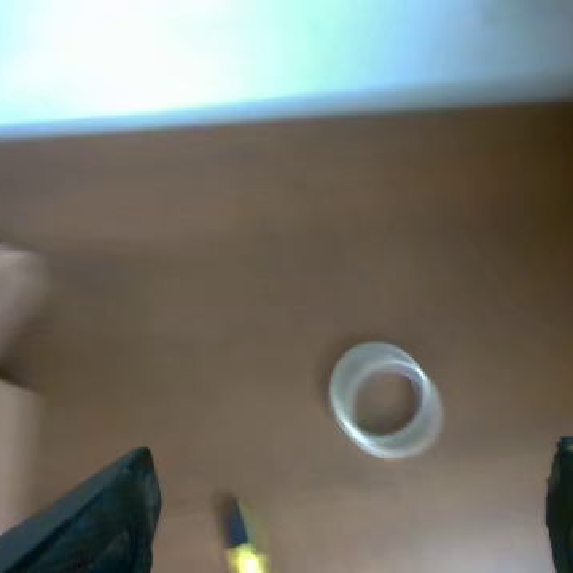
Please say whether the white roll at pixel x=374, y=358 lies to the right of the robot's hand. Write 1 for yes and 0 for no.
1

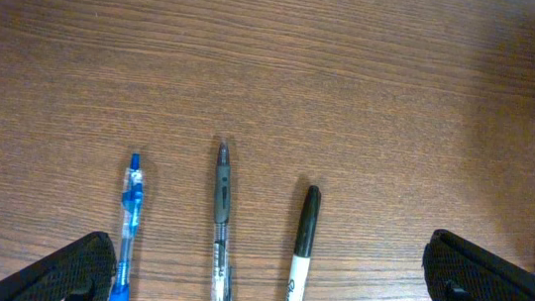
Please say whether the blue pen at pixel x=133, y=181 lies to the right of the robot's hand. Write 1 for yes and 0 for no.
0

